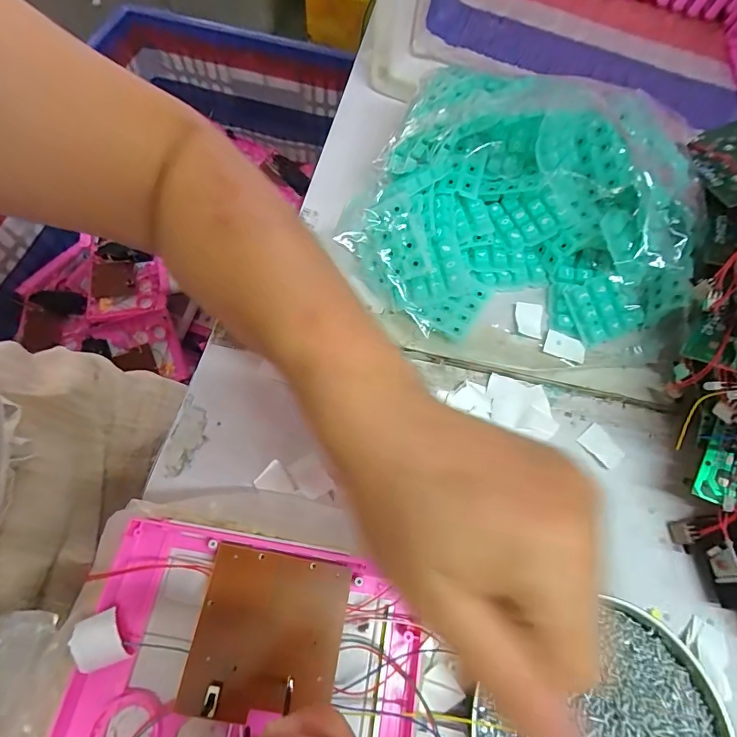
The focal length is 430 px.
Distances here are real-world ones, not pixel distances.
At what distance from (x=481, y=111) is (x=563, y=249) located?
120mm

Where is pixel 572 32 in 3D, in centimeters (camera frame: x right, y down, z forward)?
(23.1, -37.9, 48.1)

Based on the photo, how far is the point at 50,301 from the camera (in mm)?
790

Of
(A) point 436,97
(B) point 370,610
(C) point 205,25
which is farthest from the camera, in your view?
(C) point 205,25

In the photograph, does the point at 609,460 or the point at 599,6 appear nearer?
the point at 609,460

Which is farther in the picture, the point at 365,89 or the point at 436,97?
the point at 365,89

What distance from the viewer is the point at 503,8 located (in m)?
0.495

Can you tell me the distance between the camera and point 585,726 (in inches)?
8.99

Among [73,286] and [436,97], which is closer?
[436,97]

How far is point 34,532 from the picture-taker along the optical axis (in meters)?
0.295

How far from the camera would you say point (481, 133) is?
320 mm

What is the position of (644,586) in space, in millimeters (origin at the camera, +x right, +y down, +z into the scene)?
(177, 140, 273)

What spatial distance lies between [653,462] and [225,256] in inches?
12.41

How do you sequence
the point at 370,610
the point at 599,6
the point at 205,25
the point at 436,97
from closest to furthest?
the point at 370,610, the point at 436,97, the point at 599,6, the point at 205,25

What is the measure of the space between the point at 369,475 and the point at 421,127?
0.919 ft

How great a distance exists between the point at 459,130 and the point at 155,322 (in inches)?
24.99

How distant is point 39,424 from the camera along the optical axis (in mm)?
317

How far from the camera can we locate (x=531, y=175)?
1.083ft

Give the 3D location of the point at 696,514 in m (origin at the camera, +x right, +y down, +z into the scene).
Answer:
(0.223, 0.100, 0.290)

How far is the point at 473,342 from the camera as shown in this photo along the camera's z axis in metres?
0.319

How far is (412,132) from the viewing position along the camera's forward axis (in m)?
0.324

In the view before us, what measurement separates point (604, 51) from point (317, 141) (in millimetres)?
735

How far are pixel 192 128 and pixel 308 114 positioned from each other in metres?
0.880
